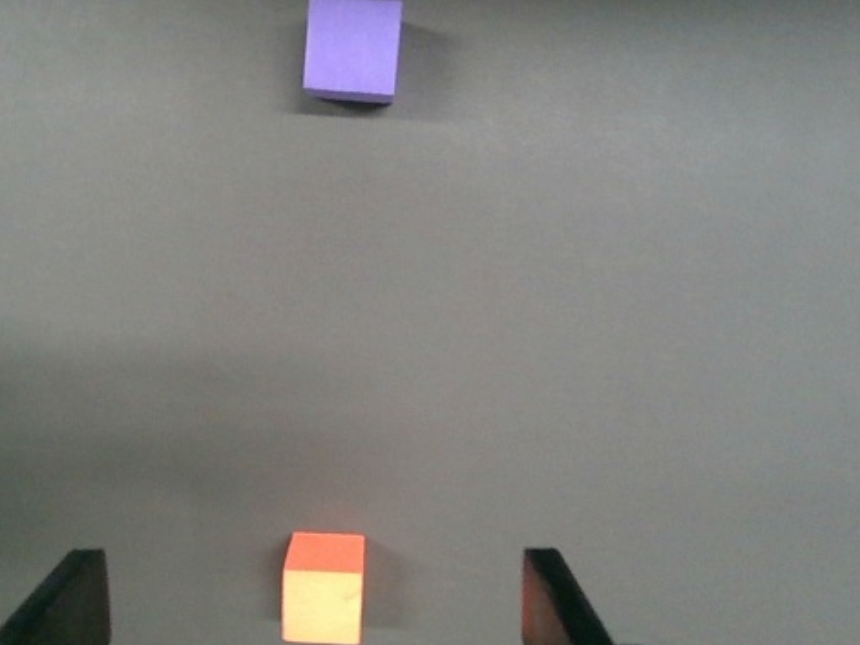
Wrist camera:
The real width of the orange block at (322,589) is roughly 6 cm.
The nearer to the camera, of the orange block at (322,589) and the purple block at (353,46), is the purple block.
